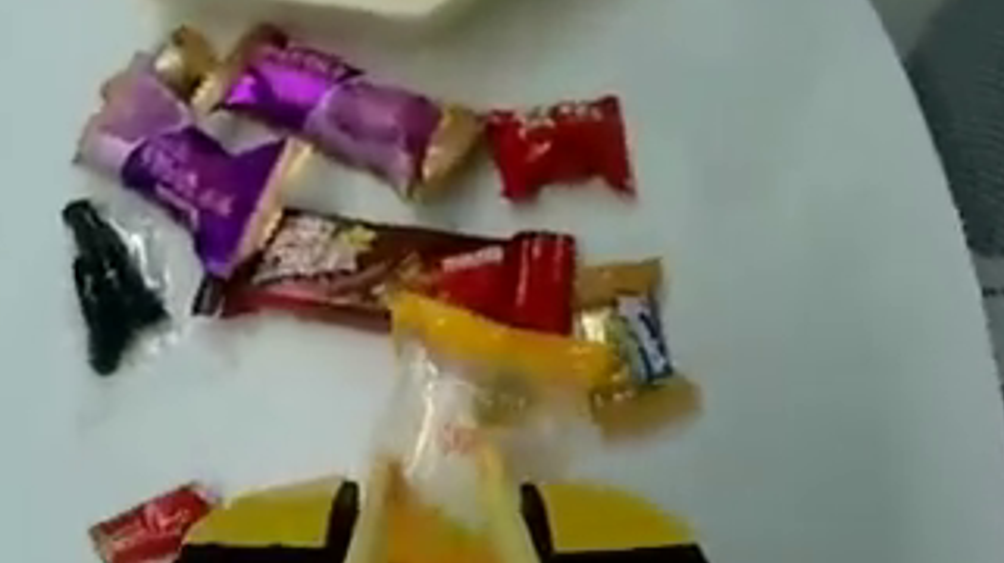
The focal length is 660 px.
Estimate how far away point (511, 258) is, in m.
0.167
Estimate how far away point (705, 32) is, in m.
0.217
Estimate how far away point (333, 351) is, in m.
0.169
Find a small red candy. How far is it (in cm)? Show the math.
Location: (558, 145)
Edge pixels: (496, 162), (626, 144)
Span in the image = sqrt((626 - 496)^2 + (162 - 144)^2) = 131 px
True span: about 3.8 cm
Depth = focal length * true span / span in the image = 660 * 3.8 / 131 = 19.1 cm
